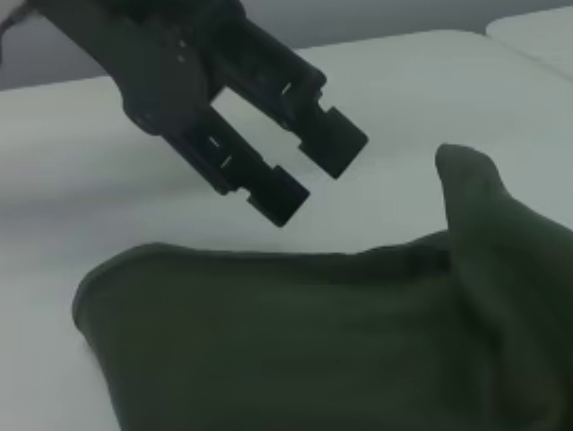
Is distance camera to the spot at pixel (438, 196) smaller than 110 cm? Yes.
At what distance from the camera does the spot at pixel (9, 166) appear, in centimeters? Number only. 66.3
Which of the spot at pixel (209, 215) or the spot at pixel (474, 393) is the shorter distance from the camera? spot at pixel (474, 393)
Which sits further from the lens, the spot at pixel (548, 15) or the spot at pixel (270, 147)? spot at pixel (548, 15)
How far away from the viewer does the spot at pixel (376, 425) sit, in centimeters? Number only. 41.4
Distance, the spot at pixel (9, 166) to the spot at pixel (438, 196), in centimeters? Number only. 21.9
